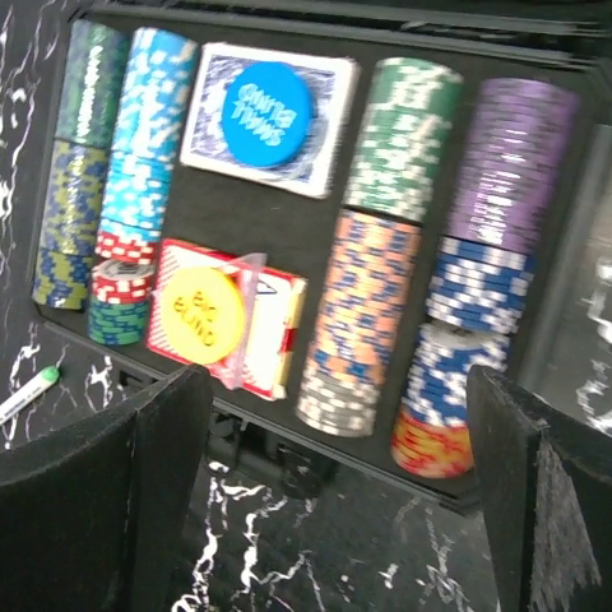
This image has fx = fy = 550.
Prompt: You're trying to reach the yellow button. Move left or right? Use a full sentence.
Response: The yellow button is positioned to the gripper's left.

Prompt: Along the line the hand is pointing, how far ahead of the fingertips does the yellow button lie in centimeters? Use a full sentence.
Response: The axial distance from the jaws to the yellow button is 9.7 cm.

